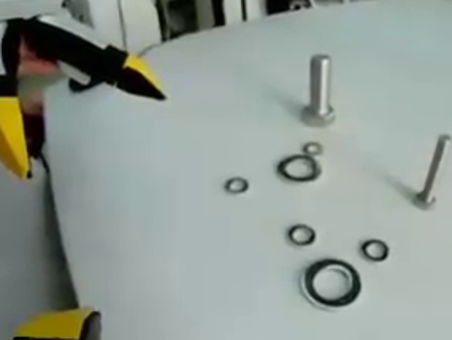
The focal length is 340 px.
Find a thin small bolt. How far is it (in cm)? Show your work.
Position in the image: (316, 113)
Edge pixels: (317, 54), (317, 126)
Span in pixels = 126 - 54 = 72 px
True span ≈ 6.7 cm
Depth = focal length × true span / span in pixels = 340 × 6.7 / 72 = 31.6 cm
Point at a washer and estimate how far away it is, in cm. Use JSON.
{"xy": [330, 264], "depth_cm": 19.7}
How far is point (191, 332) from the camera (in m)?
0.17
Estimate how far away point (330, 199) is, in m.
0.24
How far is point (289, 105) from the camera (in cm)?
34.8
